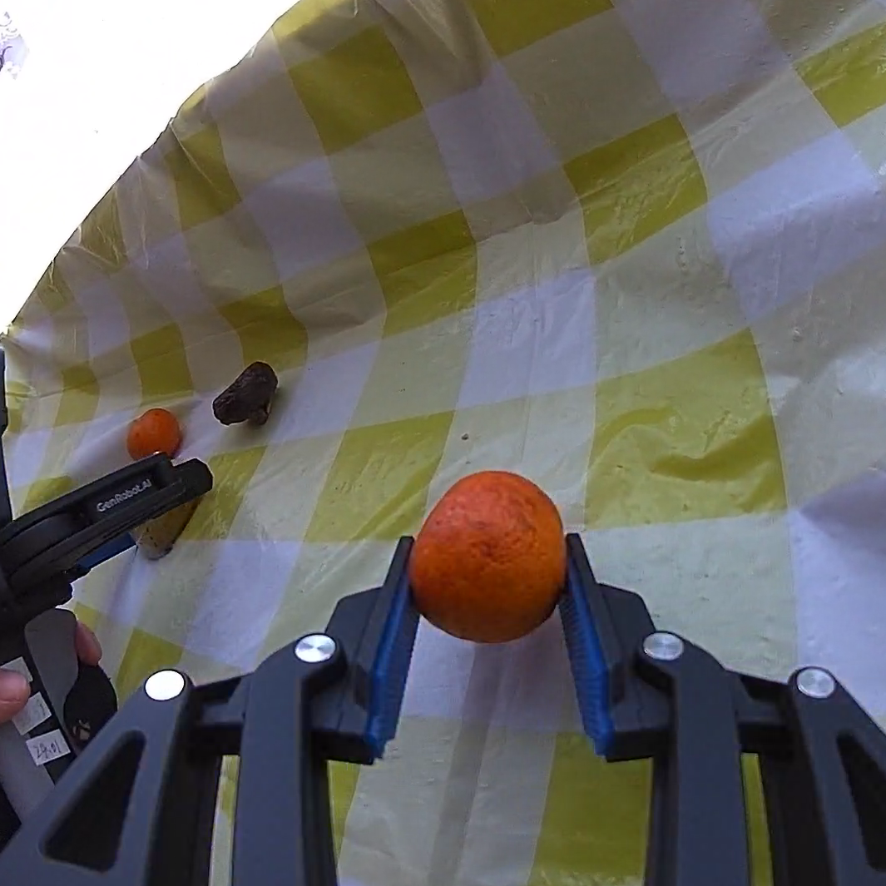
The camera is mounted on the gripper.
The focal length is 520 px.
| the orange @ column 492, row 552_width (cm) | 3.1 |
| the orange @ column 492, row 552 distance to camera (cm) | 9.6 |
